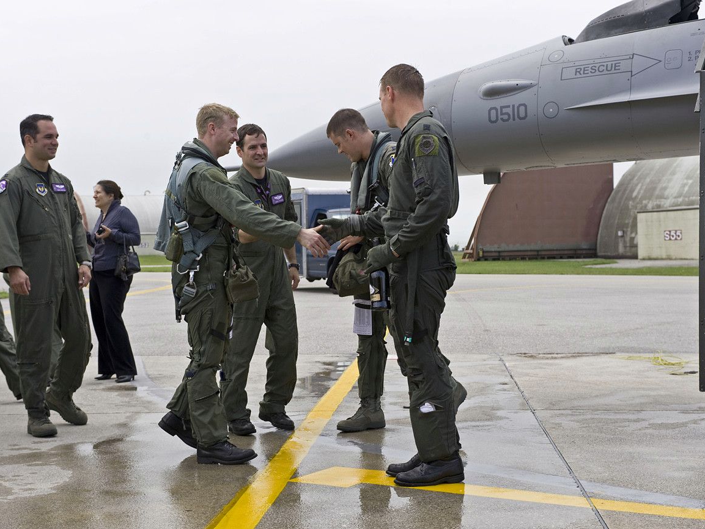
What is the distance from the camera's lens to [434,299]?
3740 millimetres

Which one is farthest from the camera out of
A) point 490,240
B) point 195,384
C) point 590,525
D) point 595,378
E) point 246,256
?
point 490,240

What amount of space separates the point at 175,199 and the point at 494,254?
36316 millimetres

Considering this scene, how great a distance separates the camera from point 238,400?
4904 millimetres

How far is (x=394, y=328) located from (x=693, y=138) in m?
5.42

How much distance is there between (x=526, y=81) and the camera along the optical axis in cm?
812

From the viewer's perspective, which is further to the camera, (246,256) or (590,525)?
(246,256)

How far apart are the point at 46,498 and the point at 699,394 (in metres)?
4.85

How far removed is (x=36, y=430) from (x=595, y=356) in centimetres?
569

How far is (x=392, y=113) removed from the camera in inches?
157

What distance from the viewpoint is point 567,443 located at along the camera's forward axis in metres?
4.47

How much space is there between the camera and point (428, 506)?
339 centimetres

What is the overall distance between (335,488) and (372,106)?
263 inches

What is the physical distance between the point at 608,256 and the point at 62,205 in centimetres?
3788

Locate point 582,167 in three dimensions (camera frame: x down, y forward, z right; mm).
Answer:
(-5238, 40536, 12462)

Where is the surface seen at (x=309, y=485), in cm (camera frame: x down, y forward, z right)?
(110, 372, -22)

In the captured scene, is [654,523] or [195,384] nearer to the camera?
[654,523]

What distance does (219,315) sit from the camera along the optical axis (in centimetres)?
426

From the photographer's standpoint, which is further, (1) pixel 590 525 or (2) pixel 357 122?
(2) pixel 357 122

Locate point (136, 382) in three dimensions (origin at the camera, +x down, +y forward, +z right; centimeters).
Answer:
(110, 691, -201)

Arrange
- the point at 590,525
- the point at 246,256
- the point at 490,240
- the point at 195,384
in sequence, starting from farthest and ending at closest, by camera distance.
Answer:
the point at 490,240, the point at 246,256, the point at 195,384, the point at 590,525

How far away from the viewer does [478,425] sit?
16.3 ft

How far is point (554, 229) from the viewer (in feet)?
132
